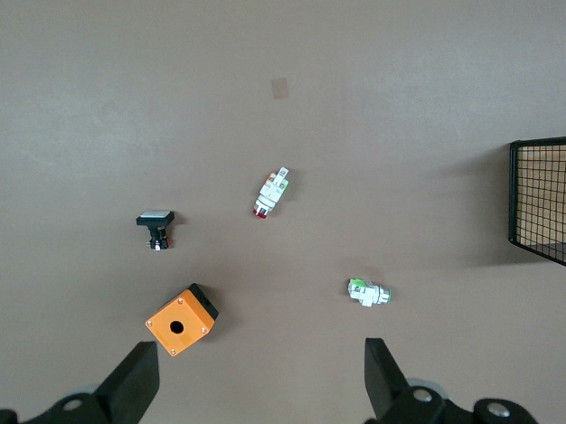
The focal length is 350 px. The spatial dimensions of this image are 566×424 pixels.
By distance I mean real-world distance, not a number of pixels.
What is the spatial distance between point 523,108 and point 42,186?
768 millimetres

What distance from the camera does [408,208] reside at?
0.55 m

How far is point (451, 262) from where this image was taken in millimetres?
557

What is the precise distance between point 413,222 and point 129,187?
460 mm

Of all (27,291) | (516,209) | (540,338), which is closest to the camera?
(516,209)

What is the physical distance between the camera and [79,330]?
2.033 ft

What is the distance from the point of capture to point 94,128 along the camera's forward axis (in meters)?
0.56

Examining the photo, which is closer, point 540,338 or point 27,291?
point 540,338

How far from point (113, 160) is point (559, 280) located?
0.74 metres

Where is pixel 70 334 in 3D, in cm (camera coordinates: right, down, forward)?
(-37.9, 22.0, 62.2)

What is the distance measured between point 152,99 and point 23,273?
0.38 metres

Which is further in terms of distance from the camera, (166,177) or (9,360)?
(9,360)

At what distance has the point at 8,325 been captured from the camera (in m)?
0.63

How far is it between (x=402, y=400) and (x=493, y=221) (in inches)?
20.86

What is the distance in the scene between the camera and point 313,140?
1.772ft

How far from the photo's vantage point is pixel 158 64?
1.761ft

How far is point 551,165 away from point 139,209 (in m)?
0.62

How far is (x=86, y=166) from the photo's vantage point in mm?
570

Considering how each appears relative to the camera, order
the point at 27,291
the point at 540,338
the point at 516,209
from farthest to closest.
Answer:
the point at 27,291, the point at 540,338, the point at 516,209

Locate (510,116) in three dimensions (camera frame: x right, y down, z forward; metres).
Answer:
(0.338, -0.143, 0.516)

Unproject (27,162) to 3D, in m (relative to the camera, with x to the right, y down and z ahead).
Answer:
(-0.420, -0.082, 0.575)

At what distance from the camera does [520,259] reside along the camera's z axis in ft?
1.80
